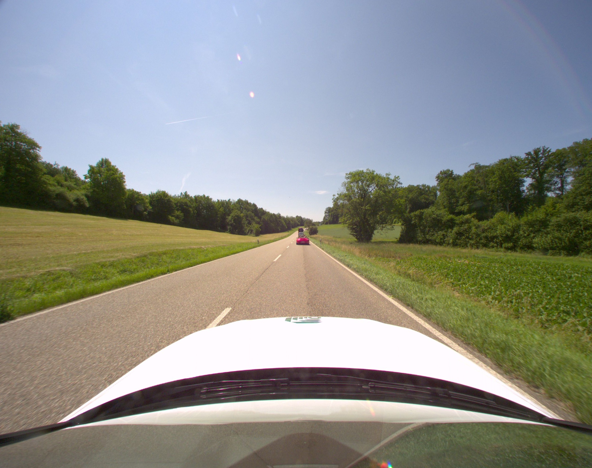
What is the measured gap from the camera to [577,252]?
31921 millimetres

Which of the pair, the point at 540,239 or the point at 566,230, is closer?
the point at 566,230

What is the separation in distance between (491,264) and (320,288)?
24899 millimetres

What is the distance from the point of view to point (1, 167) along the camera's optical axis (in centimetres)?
3952

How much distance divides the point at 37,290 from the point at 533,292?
17938 millimetres

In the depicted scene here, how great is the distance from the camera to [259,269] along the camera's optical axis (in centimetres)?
969

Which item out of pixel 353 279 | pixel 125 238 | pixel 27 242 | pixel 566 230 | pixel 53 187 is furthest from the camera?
pixel 53 187

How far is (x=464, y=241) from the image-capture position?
4448cm

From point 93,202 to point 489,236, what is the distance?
96013 millimetres

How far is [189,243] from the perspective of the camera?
19.0 m

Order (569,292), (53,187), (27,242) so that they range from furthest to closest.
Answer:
(53,187) → (27,242) → (569,292)

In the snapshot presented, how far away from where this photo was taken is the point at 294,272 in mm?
8911

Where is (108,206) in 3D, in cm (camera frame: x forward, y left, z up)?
(6581, 5696, 760)

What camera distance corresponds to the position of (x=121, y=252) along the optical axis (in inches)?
440

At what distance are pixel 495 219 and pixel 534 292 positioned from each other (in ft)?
134

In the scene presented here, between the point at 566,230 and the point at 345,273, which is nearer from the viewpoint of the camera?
the point at 345,273

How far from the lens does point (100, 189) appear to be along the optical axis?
61450 mm

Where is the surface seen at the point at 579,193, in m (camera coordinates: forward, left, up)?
(72.65, -91.55, 12.72)

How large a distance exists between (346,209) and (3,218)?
5301 centimetres

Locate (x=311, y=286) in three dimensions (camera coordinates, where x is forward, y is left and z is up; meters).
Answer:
(6.56, -0.33, -1.56)

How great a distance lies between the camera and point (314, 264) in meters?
11.1

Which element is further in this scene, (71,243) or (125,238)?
(125,238)

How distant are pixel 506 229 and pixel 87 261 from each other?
5355 cm
